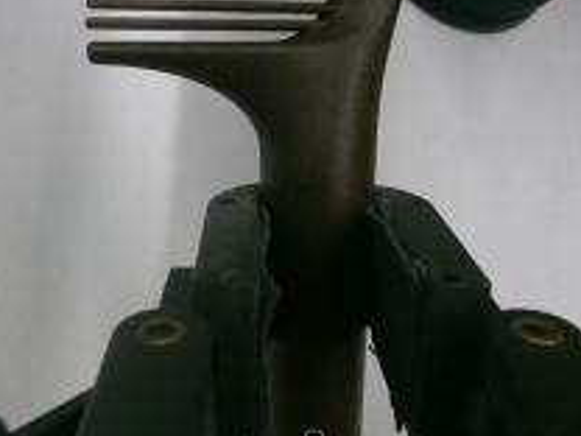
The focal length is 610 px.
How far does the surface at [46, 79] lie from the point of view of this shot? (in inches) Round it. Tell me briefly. Seen from the camera, the surface at [46, 79] lies at a depth of 6 in.
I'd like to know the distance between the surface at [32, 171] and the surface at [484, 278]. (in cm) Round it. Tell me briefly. distance from the surface at [32, 171] to the surface at [484, 278] is roughly 12 cm
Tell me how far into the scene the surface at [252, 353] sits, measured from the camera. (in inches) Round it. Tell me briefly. Looking through the camera, the surface at [252, 353] is about 3 in away.
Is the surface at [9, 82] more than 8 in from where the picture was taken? Nope.
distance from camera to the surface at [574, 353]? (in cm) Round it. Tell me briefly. From the lens, the surface at [574, 353] is about 7 cm away.
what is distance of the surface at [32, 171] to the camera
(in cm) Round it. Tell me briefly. The distance between the lens and the surface at [32, 171] is 15 cm.
